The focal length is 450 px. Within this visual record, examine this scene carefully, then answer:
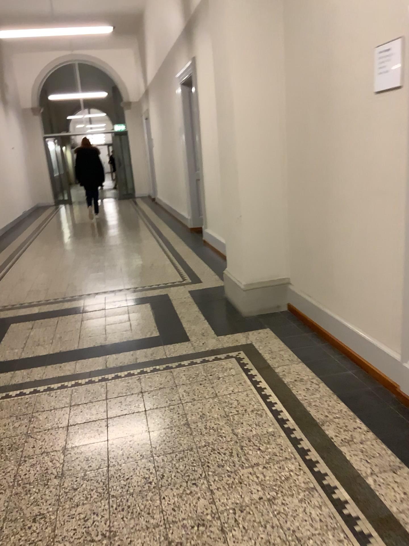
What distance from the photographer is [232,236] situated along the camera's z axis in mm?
3574

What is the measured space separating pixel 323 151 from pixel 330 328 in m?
1.16

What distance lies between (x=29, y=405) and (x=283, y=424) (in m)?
1.44

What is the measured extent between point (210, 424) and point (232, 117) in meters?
2.22

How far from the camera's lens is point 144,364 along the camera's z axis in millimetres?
2977

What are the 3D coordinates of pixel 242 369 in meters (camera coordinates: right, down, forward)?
(0.24, 0.63, 2.80)

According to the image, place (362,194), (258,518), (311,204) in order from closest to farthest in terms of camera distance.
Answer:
(258,518)
(362,194)
(311,204)

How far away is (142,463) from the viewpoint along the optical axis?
6.61ft

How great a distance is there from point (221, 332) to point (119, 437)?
51.8 inches

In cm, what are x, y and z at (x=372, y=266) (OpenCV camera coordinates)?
(93, 0, 249)

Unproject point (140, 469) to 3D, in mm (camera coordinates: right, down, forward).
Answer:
(-274, 879, 1973)

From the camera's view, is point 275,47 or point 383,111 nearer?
point 383,111

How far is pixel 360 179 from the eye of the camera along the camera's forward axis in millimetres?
2498

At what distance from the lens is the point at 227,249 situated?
363 cm

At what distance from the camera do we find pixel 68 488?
189 centimetres

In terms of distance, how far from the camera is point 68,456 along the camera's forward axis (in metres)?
2.10

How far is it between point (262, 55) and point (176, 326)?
2.08m

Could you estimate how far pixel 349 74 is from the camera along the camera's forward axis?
247cm

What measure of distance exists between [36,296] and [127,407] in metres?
2.36

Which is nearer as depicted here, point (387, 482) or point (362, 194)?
point (387, 482)

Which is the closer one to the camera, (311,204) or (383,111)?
(383,111)

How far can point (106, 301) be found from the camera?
4.22m

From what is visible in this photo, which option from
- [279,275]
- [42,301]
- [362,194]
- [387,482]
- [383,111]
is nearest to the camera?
[387,482]
